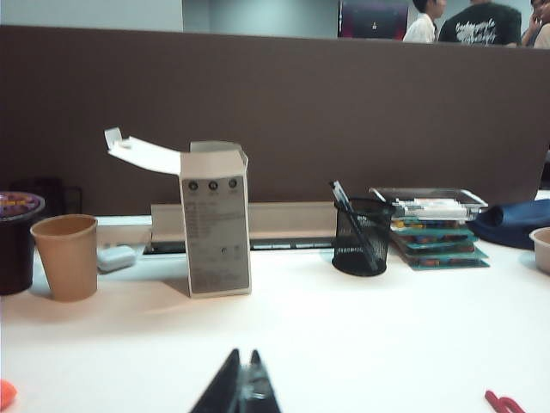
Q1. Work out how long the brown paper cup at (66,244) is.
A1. About 10.9 cm

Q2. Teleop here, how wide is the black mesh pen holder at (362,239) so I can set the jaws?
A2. About 7.7 cm

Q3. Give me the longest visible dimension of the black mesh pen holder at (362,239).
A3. About 12.4 cm

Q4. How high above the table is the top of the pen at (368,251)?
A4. About 12.0 cm

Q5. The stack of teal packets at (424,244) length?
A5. About 12.9 cm

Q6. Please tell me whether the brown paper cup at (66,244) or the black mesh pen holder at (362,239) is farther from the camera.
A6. The black mesh pen holder

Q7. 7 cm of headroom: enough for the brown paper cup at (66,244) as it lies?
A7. No

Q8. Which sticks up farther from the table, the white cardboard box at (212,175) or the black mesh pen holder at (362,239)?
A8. The white cardboard box

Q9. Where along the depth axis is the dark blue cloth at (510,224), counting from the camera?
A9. About 69.5 cm

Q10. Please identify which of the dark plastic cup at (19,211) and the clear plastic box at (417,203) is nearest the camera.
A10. The dark plastic cup

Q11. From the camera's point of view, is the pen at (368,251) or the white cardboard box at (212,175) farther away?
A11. The pen

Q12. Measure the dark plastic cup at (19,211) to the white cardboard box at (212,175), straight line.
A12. About 24.4 cm

